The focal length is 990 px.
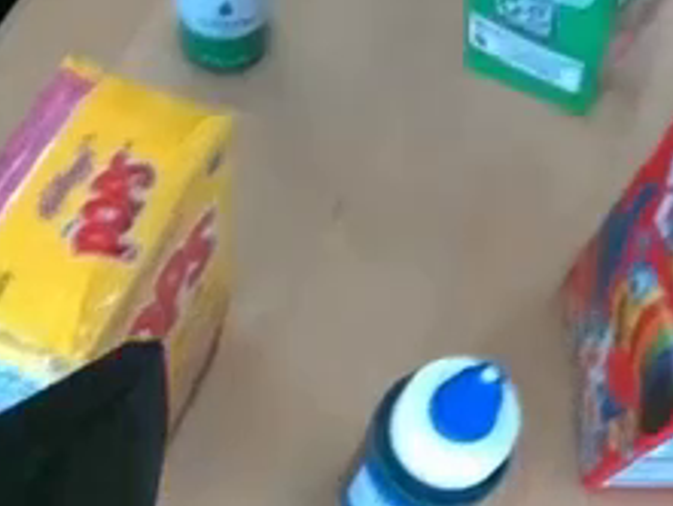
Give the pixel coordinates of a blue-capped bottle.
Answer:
(436, 452)

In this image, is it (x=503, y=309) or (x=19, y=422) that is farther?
(x=503, y=309)

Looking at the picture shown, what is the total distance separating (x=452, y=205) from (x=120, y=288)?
17.9 centimetres

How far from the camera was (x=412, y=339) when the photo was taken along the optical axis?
1.087ft

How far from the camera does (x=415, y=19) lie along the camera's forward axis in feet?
1.281

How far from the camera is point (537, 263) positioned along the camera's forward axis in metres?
0.348

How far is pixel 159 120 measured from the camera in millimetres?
214

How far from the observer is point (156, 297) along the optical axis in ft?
0.750

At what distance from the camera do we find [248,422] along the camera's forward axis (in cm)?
31.4

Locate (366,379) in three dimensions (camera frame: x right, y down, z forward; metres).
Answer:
(0.010, 0.041, 0.323)

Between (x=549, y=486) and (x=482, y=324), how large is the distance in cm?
5.7

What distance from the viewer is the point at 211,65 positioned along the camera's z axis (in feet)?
1.199

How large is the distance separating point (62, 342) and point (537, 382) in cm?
18.4

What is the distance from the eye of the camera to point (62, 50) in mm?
372

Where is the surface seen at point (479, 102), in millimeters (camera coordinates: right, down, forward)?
(55, -58, 376)

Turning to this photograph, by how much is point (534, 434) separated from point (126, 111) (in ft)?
0.583

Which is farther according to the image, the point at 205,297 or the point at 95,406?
the point at 205,297

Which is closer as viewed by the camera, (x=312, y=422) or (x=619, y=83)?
(x=312, y=422)
